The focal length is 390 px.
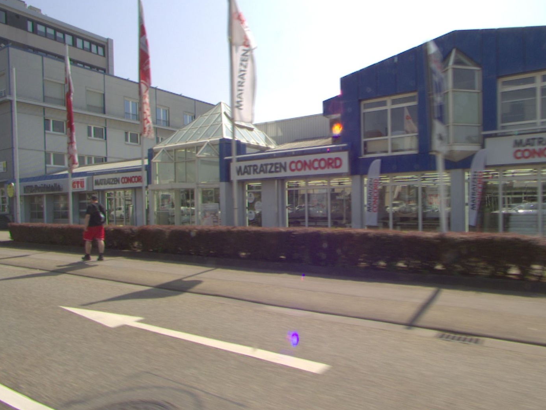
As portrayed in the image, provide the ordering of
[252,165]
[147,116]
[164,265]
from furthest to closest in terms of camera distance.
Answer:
[252,165], [147,116], [164,265]

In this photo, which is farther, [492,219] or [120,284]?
[492,219]

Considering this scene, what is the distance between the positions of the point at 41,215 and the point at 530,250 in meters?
37.3

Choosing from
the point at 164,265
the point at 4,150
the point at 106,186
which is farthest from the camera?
the point at 4,150

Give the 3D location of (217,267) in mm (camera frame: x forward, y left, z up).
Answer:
(9576, 1317, -1463)

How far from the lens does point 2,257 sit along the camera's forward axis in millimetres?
12972

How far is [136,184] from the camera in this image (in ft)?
77.6

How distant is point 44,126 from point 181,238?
30567 mm

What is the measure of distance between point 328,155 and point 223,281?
9.36m

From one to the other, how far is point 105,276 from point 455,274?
7367 millimetres

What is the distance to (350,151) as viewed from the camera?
15.4m

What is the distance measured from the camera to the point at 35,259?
12.3 m

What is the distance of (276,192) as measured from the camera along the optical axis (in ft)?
59.8

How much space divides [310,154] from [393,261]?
9.62 metres

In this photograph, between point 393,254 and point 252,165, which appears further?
point 252,165

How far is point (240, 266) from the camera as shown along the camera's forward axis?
31.2 ft

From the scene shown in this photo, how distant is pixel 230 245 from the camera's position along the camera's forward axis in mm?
9968

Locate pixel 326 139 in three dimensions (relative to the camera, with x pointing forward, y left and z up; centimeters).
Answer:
(2182, -306, 360)

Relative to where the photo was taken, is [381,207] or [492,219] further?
[381,207]

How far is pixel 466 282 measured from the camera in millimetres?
6443

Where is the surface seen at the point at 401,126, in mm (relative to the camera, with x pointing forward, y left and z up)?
(18291, -6259, 3675)

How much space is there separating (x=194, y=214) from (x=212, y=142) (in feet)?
16.6

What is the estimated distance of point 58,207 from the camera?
118ft
